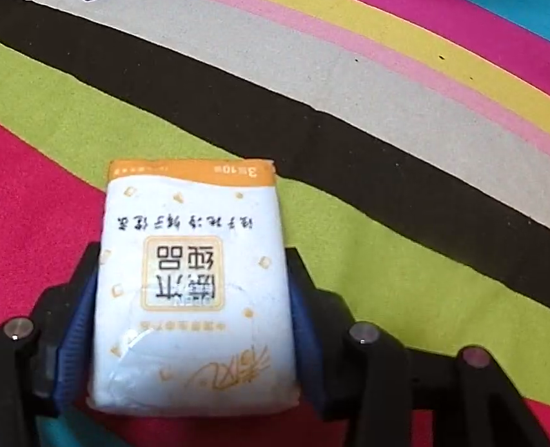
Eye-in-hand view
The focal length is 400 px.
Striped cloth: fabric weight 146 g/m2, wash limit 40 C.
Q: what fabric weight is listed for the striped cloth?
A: 146 g/m2
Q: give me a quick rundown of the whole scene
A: A white and orange tissue pack sits between two black gripper fingers with blue inner pads. Underneath is a brightly striped cloth with pink, green, black, grey and yellow bands. Nothing else is lying on the cloth in view.
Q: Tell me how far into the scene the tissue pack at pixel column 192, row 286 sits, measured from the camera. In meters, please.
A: 0.093 m
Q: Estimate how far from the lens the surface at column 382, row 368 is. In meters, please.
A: 0.072 m
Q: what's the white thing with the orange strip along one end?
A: a pack of tissues
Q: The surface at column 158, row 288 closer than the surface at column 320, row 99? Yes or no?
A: yes
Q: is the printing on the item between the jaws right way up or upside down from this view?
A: The printing is upside down from this view.
